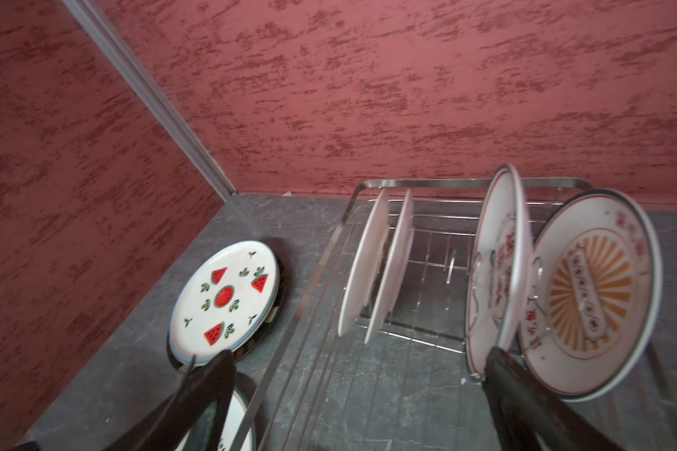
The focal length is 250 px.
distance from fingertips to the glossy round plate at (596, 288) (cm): 24.0
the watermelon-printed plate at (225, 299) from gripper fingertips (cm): 43.3
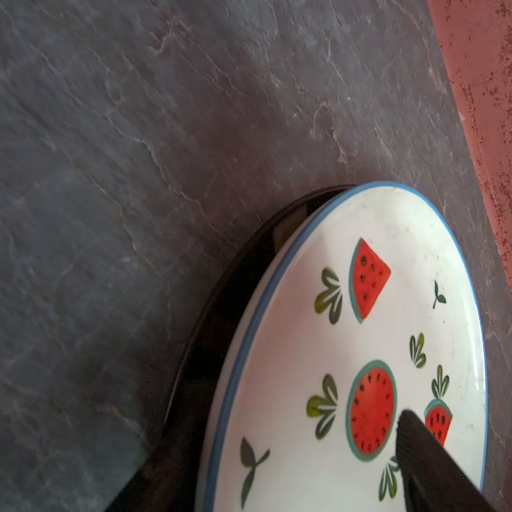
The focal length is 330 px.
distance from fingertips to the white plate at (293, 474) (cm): 4.0
